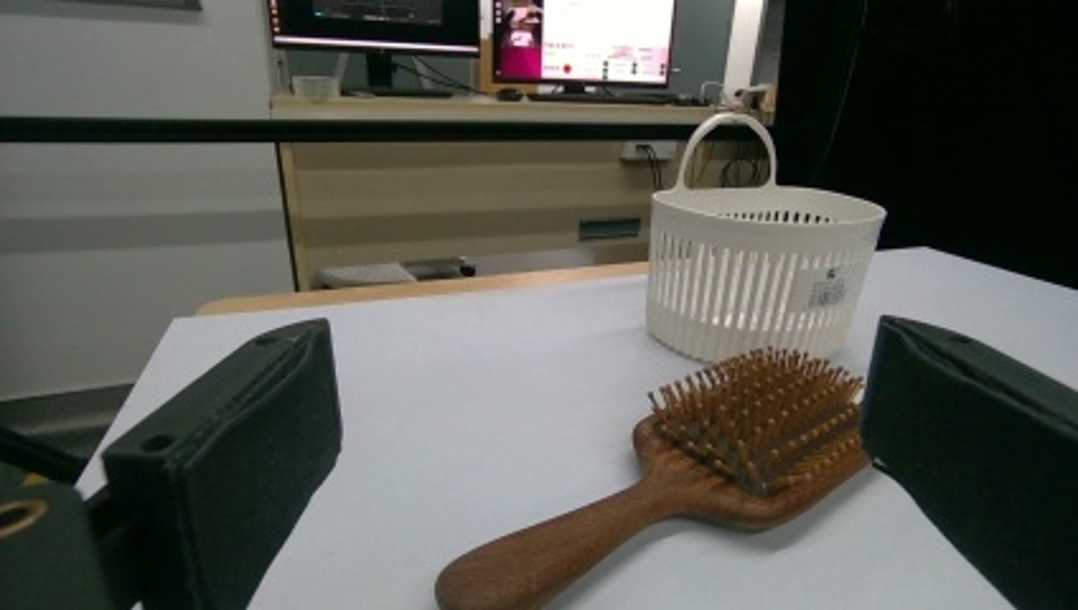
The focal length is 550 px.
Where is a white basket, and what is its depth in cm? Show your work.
Position in the image: (761, 250)
Edge pixels: (655, 215), (860, 283)
Span in the image = √((860 − 655)² + (283 − 215)²) = 216 px
Real span ≈ 14.0 cm
Distance = focal length × real span / span in the image = 550 × 14.0 / 216 = 35.6 cm
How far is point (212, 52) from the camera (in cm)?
115.9
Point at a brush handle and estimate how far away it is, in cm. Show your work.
Position in the image: (517, 570)
Edge pixels: (549, 520), (574, 579)
Span in the image = √((574 − 549)² + (579 − 520)²) = 64 px
Real span ≈ 2.2 cm
Distance = focal length × real span / span in the image = 550 × 2.2 / 64 = 18.9 cm
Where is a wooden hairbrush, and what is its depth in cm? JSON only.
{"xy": [746, 440], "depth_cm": 24.7}
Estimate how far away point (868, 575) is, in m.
0.211
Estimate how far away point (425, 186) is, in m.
1.458
